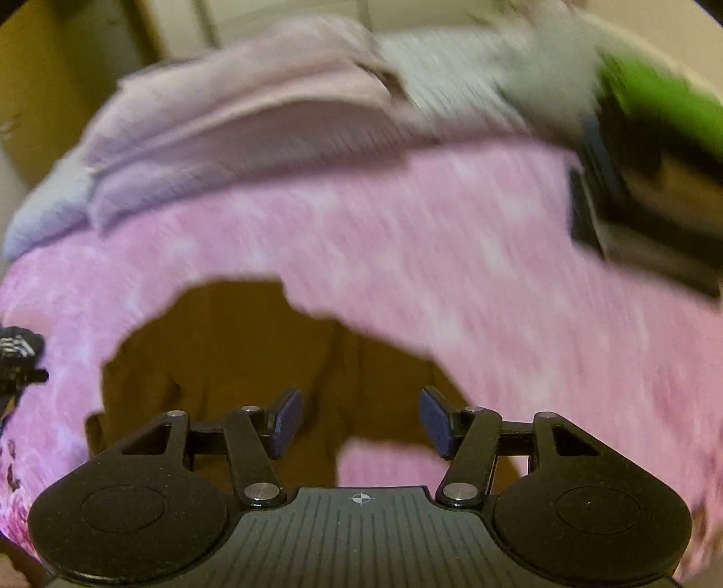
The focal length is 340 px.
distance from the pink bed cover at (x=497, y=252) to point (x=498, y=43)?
80.6 centimeters
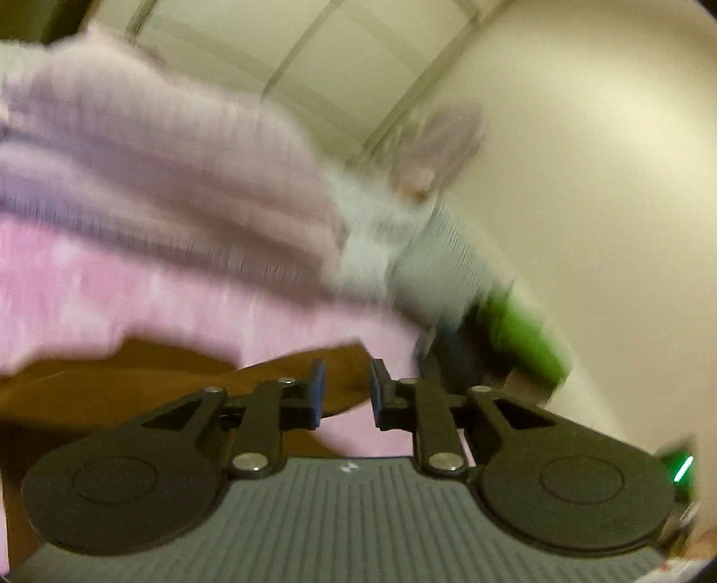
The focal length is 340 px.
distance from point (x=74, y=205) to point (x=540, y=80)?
195.2 centimeters
